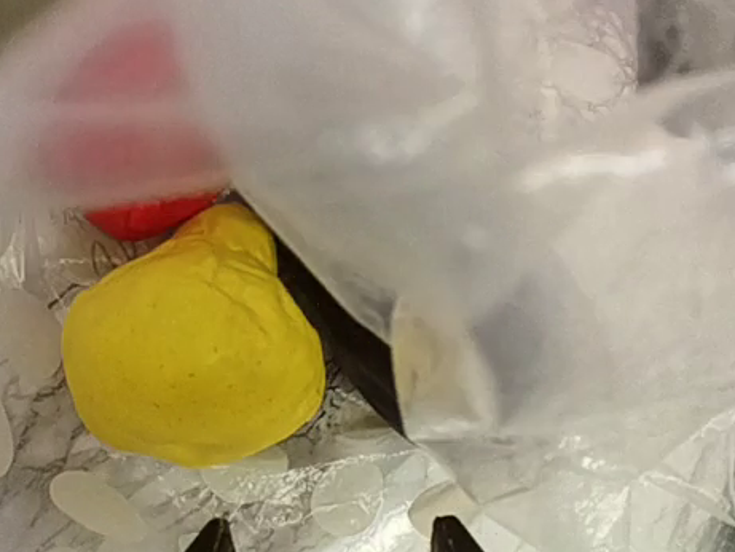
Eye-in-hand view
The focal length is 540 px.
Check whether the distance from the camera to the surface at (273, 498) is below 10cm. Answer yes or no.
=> no
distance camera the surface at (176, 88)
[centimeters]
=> about 20.2cm
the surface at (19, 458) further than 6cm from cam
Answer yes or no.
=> yes
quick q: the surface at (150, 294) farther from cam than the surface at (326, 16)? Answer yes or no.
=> no
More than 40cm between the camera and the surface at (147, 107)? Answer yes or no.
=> no
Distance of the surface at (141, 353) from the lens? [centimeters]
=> about 11.7cm
